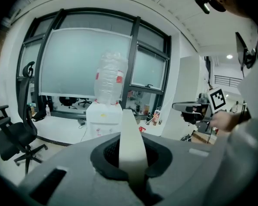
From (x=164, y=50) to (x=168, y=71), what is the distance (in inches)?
22.48

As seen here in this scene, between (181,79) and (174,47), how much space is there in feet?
2.785

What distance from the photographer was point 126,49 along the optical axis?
0.946m

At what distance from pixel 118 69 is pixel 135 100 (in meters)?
1.147

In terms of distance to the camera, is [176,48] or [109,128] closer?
[109,128]

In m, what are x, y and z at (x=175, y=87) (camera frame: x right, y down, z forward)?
(0.959, -0.306, 1.169)

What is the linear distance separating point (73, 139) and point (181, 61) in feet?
7.643

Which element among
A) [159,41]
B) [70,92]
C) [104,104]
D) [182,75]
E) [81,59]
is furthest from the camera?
[159,41]

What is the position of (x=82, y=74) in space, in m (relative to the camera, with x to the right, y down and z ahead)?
(-0.734, -0.439, 0.856)

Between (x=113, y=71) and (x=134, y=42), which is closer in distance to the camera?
(x=113, y=71)

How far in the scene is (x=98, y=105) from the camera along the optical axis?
54.8 cm

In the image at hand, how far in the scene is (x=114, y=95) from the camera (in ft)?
1.782

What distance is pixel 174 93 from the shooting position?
3.933ft

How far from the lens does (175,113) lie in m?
1.138

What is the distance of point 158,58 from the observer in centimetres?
119.6

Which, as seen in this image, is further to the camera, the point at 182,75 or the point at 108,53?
the point at 182,75

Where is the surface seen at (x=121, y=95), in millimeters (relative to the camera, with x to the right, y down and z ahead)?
(-138, -133, 1170)

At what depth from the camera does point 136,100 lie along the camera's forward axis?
1.571 meters

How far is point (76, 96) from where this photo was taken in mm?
927

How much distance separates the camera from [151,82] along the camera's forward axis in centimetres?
131.1

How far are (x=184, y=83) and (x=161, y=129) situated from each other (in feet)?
3.544

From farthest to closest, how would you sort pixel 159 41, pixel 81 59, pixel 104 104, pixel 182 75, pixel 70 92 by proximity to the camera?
pixel 159 41
pixel 182 75
pixel 70 92
pixel 81 59
pixel 104 104

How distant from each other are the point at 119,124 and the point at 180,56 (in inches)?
67.28
